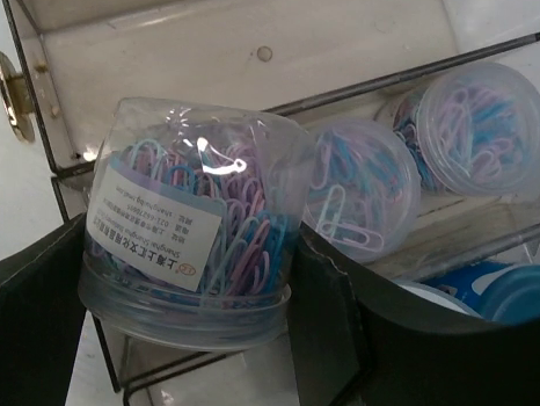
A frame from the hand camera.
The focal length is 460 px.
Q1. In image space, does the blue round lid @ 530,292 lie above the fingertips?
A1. no

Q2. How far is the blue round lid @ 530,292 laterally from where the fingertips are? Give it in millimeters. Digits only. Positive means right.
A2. 133

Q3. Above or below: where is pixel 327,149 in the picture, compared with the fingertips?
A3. above

